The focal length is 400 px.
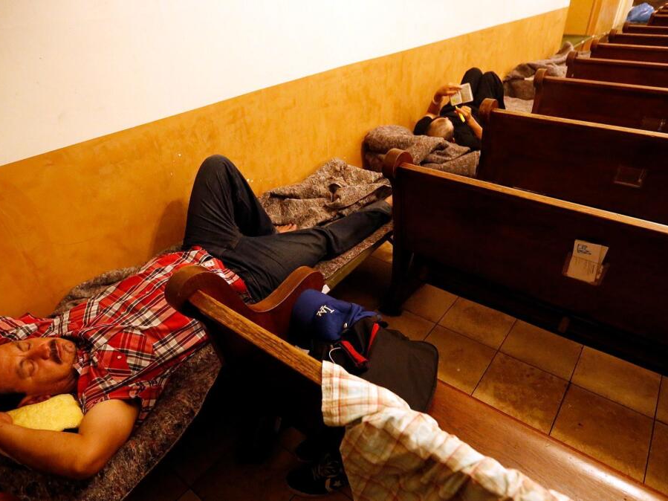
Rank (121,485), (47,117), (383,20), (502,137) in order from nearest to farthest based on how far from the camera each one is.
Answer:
(121,485), (47,117), (502,137), (383,20)

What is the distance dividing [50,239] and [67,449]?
31.6 inches

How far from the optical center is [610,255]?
1114 mm

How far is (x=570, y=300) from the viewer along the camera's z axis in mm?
1296

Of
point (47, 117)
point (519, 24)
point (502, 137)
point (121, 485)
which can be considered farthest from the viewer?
point (519, 24)

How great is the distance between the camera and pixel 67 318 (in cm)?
137

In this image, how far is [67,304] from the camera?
1529 millimetres

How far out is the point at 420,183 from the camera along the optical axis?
55.6 inches

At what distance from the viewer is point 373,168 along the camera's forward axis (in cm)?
272

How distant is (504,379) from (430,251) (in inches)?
23.9

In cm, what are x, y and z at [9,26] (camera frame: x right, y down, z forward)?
(-99, -68, 124)

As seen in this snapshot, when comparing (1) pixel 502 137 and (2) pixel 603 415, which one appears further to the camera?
(1) pixel 502 137

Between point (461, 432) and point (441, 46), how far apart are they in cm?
302

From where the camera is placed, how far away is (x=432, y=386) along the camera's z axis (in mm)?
1051

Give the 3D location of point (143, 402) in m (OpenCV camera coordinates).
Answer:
(-0.57, 0.46, 1.22)

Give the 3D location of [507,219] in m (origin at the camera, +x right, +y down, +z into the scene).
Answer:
(0.55, -0.10, 1.26)

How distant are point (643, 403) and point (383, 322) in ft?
3.60

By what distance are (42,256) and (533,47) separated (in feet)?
17.3

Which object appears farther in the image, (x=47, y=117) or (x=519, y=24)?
(x=519, y=24)

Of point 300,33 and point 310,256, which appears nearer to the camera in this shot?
point 310,256

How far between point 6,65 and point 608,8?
8.43m

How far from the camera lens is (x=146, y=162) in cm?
166

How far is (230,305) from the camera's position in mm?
997
